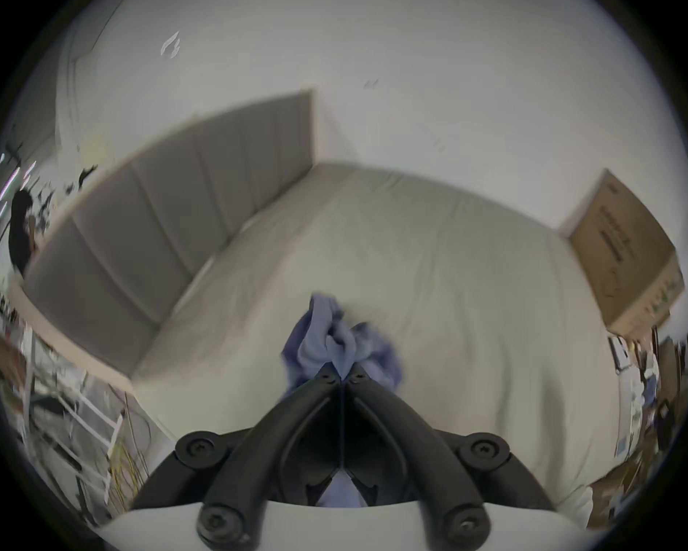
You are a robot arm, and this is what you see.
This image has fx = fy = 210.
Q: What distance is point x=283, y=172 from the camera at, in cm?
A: 69 cm
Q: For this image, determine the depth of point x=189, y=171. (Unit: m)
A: 0.34 m
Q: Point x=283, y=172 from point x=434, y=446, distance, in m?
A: 0.82 m
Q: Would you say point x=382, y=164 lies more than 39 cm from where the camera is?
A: yes
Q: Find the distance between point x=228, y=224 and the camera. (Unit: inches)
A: 20 in
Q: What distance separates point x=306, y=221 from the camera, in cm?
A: 63 cm
